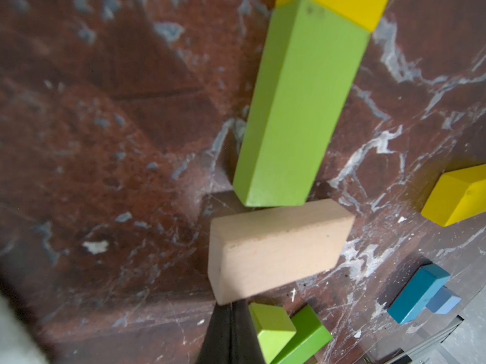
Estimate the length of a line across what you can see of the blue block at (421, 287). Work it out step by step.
Actual size ≈ 6.4 cm
Edges: (394, 319), (439, 267)
Apparent size = √((439 − 394)² + (319 − 267)²) = 69 px
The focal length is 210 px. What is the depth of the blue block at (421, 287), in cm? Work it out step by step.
Depth = focal length × actual size ÷ apparent size = 210 × 6.4 ÷ 69 = 19.5 cm
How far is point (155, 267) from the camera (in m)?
0.079
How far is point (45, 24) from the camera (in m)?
0.041
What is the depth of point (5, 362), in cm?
6.5
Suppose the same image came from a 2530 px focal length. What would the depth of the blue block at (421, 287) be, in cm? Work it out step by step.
Depth = focal length × actual size ÷ apparent size = 2530 × 6.4 ÷ 69 = 234.7 cm
